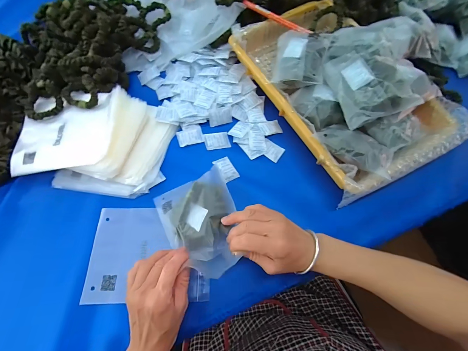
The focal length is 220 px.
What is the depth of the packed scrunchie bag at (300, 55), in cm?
40.6
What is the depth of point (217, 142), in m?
0.403
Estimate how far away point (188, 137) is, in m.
0.404
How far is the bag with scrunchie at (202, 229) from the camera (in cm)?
32.8
